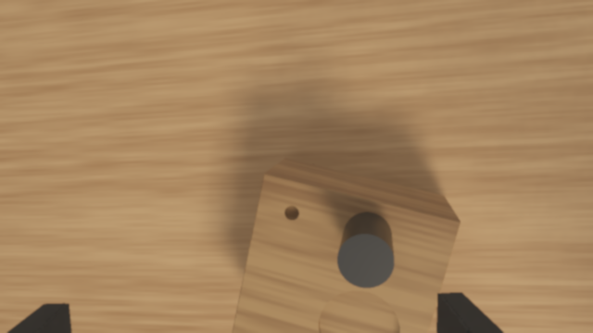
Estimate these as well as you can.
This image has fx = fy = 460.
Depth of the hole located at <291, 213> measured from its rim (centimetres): 0.5
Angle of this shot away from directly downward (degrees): 13
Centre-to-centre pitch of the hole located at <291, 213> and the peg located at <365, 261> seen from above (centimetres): 3.8
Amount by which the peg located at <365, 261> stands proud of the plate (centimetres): 3.5
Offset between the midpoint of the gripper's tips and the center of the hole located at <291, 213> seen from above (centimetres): 1.0
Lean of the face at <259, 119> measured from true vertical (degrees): 90
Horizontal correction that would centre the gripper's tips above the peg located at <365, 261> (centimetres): 3.1
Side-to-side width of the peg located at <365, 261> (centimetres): 2.3
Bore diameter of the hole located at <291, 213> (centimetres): 0.7
